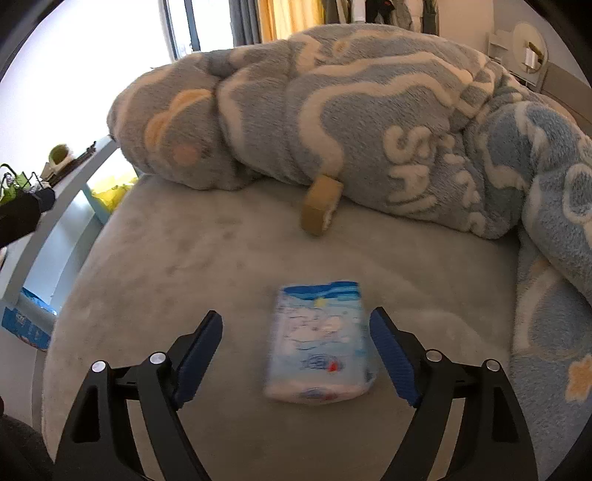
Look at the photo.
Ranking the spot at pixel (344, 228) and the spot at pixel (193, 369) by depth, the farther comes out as the spot at pixel (344, 228).
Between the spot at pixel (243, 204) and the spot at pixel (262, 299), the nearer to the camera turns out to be the spot at pixel (262, 299).
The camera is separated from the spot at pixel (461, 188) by 6.5 inches.
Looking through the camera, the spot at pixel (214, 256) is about 7.1 inches away.
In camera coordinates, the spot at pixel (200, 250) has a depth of 7.2 inches.
